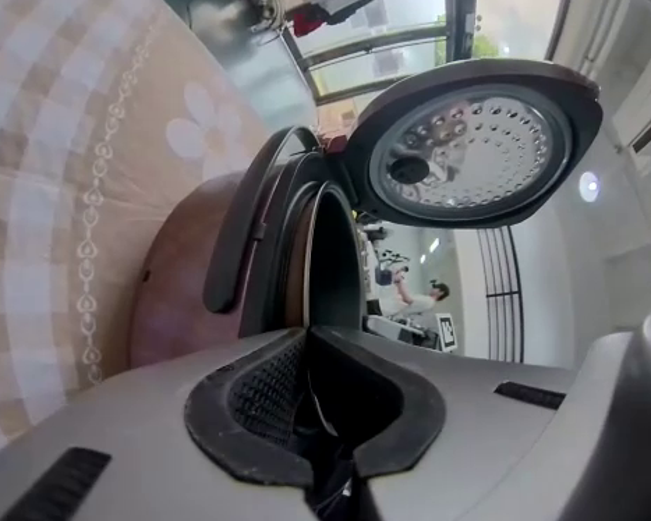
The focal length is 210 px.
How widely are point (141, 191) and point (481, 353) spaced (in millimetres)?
5202

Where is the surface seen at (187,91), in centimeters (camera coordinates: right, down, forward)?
(-19.5, -23.7, 20.4)

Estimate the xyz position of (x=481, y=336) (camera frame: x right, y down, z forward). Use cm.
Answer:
(307.9, 158.3, 373.0)

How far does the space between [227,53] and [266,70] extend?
670 millimetres

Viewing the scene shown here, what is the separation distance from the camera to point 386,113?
0.143 meters

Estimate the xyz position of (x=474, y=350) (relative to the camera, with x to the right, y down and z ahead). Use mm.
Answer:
(2937, 1849, 3728)

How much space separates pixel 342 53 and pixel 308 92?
0.819 m

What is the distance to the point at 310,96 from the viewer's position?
9.221 ft

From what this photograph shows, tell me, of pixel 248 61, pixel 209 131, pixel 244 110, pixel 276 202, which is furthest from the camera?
pixel 248 61

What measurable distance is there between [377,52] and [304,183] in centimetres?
361.4

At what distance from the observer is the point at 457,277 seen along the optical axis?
4099 millimetres

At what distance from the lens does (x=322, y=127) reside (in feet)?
8.898

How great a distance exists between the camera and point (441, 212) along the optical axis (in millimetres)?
296

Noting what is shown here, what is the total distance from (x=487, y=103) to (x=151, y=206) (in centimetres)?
34.5

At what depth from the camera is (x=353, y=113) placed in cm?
276.6

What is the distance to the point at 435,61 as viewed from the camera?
7.309 feet

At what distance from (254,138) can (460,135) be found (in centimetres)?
37.0

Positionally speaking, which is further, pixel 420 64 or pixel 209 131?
pixel 420 64

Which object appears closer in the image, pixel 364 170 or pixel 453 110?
pixel 453 110

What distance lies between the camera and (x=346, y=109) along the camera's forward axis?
2897 mm

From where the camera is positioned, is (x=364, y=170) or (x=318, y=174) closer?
(x=318, y=174)

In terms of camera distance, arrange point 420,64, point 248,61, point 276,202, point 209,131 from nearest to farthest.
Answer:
point 276,202
point 209,131
point 248,61
point 420,64

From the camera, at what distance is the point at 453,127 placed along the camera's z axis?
16.0 centimetres
